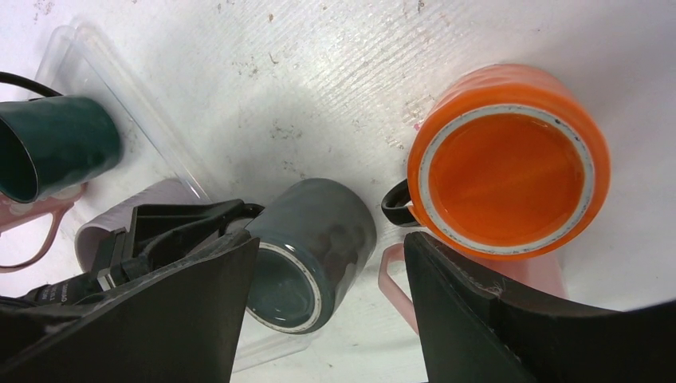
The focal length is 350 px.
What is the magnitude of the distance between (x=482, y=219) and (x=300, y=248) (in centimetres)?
10.5

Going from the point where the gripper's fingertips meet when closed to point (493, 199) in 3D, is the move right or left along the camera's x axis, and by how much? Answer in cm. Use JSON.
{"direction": "right", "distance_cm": 7.4}

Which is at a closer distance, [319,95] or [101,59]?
[319,95]

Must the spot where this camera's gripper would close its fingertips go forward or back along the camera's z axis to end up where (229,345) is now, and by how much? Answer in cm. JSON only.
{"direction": "back", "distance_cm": 3.4}

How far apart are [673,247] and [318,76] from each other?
250mm

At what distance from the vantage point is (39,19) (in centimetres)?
33.6

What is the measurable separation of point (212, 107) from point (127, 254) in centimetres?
14.6

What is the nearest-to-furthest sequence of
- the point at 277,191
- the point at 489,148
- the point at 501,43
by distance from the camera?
the point at 489,148 < the point at 501,43 < the point at 277,191

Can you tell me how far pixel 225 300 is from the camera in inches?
4.35

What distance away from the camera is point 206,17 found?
26.8cm

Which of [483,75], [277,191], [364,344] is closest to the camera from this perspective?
[483,75]

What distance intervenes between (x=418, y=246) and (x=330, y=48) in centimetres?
16.9

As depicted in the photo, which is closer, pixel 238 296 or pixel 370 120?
pixel 238 296

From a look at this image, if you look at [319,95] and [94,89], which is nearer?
[319,95]

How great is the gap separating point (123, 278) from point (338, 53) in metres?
0.19

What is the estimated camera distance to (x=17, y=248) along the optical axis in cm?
54.8

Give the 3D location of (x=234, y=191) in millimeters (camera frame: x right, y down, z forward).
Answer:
(-94, 1, 325)

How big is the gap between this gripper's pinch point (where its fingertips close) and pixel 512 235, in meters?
0.08

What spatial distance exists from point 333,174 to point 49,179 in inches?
9.67

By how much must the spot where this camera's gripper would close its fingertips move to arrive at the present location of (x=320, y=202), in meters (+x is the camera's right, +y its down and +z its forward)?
(-0.007, -0.010, 0.098)

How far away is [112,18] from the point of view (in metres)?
0.30

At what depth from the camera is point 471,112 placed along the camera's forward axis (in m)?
0.14

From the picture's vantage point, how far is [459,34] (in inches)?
8.17

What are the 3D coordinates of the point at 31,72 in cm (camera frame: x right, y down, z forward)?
(-33.0, -12.9, 37.1)

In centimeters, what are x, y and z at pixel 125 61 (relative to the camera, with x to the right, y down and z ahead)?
(-19.3, -11.9, 31.5)

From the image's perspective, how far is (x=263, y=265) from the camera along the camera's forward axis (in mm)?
220

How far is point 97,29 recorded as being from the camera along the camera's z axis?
0.31m
